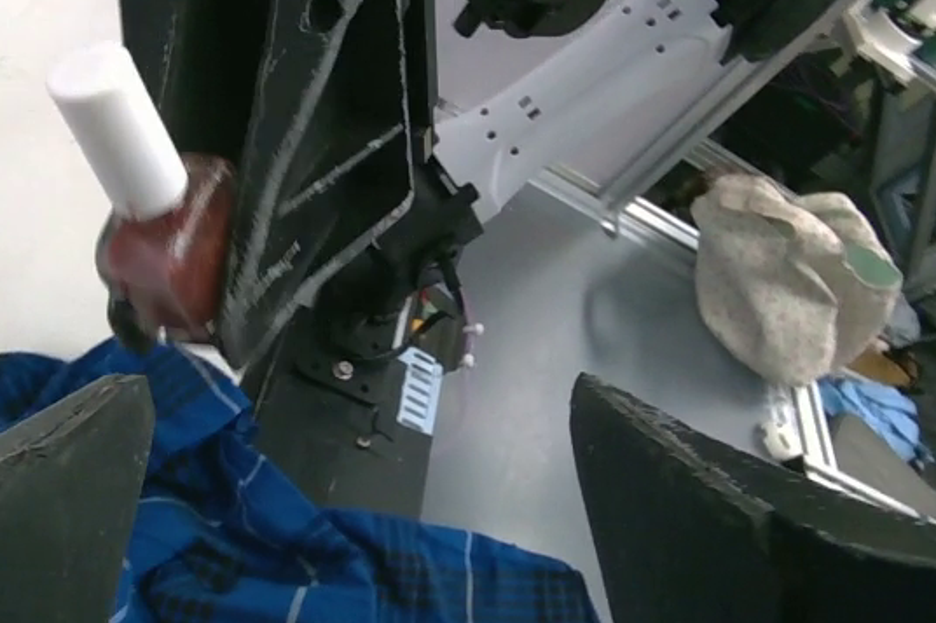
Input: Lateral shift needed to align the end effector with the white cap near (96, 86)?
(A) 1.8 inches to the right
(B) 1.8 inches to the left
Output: B
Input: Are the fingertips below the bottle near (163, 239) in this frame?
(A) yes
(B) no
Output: A
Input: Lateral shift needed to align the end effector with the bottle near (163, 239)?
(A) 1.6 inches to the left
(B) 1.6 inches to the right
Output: A
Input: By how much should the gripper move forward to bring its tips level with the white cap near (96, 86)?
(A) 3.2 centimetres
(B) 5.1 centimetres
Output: A
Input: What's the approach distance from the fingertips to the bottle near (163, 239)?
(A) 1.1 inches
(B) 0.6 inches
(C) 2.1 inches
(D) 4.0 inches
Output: A
